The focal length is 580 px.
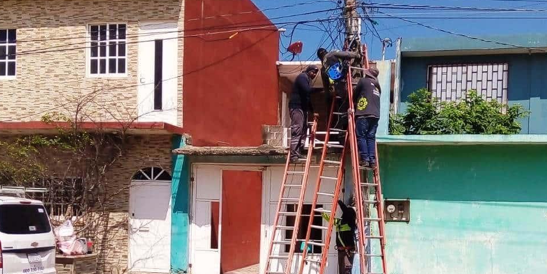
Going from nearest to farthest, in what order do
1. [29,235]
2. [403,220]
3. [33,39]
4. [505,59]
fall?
[29,235]
[403,220]
[33,39]
[505,59]

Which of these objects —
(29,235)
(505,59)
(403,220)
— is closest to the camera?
(29,235)

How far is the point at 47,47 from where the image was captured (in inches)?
498

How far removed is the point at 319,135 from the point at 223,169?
3.38 metres

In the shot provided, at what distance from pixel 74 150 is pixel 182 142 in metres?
2.19

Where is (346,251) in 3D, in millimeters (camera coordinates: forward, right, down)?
(9999, 1271, 1993)

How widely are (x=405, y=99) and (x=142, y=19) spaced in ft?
24.2

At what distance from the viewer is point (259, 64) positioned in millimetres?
16811

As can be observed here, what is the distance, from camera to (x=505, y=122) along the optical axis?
12.8 meters

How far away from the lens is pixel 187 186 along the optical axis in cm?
1176

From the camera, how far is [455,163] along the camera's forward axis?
10597 mm

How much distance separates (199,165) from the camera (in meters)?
11.8

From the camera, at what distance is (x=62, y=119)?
1192cm

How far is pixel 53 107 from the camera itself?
12.4 meters

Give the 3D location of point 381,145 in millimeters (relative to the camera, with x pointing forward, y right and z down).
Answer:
(10743, 2007, 161)

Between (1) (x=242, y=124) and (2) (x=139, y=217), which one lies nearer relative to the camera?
(2) (x=139, y=217)

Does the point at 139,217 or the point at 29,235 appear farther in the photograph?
the point at 139,217

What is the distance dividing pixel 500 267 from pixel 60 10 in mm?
10307

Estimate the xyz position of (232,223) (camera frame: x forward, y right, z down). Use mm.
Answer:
(14043, -995, 2090)

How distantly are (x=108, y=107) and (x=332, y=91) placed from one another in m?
4.97

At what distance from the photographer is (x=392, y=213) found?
10.7m

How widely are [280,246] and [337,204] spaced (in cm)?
160

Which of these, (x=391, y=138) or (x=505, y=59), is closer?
(x=391, y=138)
